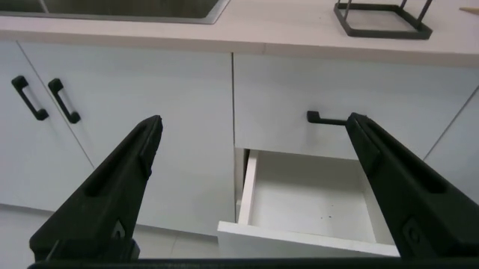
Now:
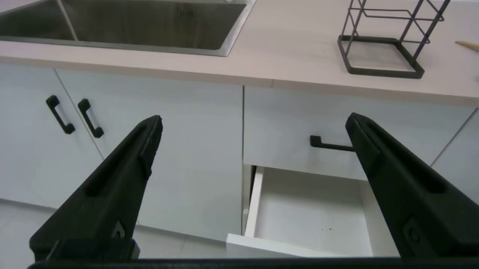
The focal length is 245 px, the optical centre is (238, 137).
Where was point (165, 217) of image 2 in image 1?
[153, 212]
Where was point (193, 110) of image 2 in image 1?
[177, 85]
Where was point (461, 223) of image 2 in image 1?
on the gripper
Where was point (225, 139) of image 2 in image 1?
[214, 119]
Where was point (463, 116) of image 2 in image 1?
[475, 80]
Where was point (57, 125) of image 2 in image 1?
[27, 111]
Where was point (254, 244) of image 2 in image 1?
[248, 232]
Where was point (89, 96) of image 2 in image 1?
[60, 75]
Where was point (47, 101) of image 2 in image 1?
[13, 82]
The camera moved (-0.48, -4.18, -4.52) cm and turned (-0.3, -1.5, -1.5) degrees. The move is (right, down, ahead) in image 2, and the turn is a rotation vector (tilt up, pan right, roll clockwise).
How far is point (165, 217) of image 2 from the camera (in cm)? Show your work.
In image 1: (153, 212)
Lens distortion: small
Without the rotation = (153, 212) rotated by (0.3, 1.5, 1.5) degrees = (158, 208)
Disparity in y = 208 - 217 = -9 px, too small to triangulate
Depth ~ 78.4 cm
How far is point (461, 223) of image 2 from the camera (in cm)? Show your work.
In image 1: it moves with the camera, so can't triangulate
Depth ~ 6.9 cm
